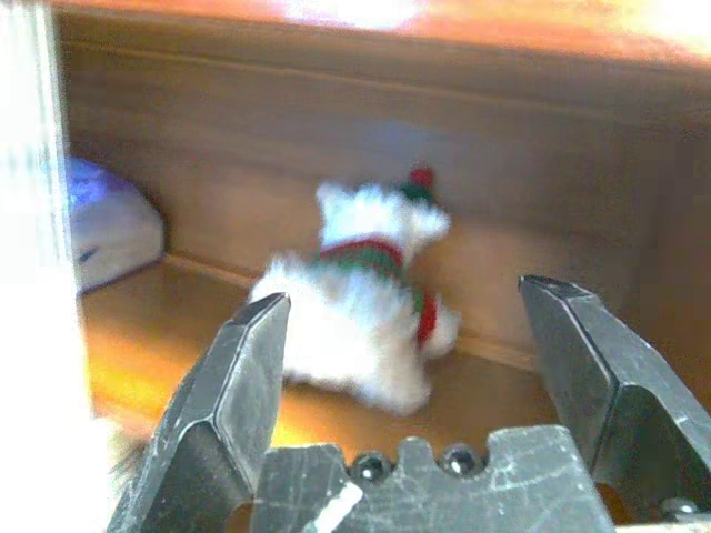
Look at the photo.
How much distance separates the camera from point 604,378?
7 cm
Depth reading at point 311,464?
7 cm
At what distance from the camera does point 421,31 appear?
12 cm
